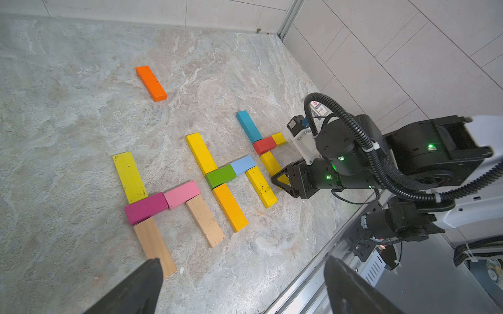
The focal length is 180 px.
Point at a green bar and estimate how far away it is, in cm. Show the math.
Position in the image: (220, 175)
Opposite edges: (207, 182), (233, 170)
Size in the image = √((233 − 207)² + (182 − 170)²) = 29 px
Real size ≈ 6.0 cm
Distance = focal length × real size ÷ size in the image = 180 × 6.0 ÷ 29 = 37.2 cm
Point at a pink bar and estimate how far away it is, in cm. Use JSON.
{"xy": [186, 192], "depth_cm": 32.3}
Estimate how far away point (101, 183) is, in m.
0.28
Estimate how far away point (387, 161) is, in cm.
22.3
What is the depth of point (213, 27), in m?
0.60
